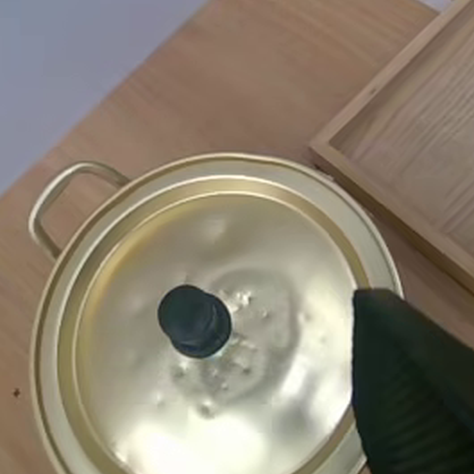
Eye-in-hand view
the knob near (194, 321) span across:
0.034 m
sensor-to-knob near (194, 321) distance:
0.274 m
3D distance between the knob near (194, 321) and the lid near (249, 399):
0.041 m
